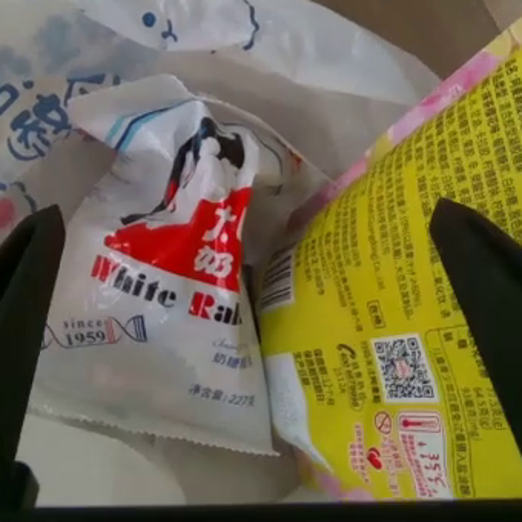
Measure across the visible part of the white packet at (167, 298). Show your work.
True span: about 14.6 cm
Edge pixels: (147, 431), (197, 99)
Span in the image = sqrt((197 - 147)^2 + (431 - 99)^2) = 336 px
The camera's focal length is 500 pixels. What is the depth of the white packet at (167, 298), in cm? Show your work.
Distance from the camera = focal length * true span / span in the image = 500 * 14.6 / 336 = 21.7 cm
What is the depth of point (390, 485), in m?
0.18
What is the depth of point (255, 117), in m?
0.23
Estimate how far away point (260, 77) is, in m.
0.22
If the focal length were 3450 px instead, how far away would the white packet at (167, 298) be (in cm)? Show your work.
Distance from the camera = focal length * true span / span in the image = 3450 * 14.6 / 336 = 149.9 cm
